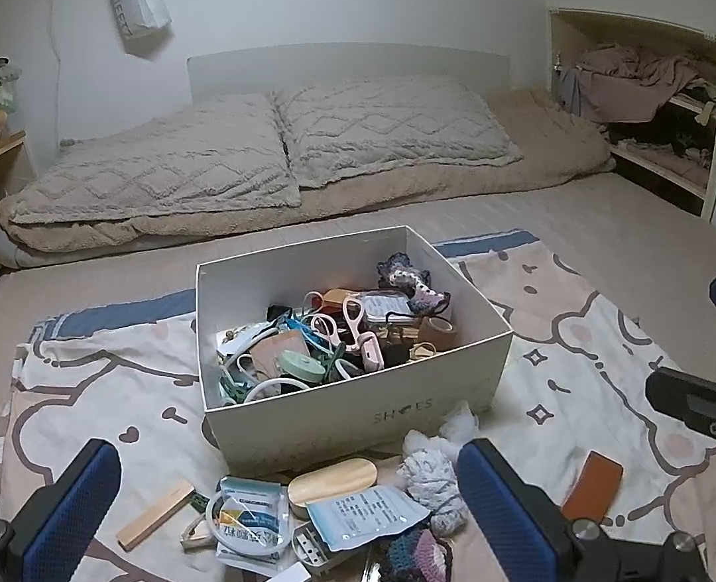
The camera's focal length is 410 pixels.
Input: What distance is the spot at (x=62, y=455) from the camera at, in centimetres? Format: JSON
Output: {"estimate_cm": 34.5}
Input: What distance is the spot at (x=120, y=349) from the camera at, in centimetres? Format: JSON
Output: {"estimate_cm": 49.2}
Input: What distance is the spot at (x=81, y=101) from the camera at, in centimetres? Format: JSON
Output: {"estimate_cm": 92.5}
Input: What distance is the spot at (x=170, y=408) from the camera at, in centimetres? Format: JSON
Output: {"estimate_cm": 43.8}
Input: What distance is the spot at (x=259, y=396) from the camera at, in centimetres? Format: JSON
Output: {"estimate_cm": 39.0}
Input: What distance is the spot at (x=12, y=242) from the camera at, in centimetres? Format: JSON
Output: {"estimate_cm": 69.1}
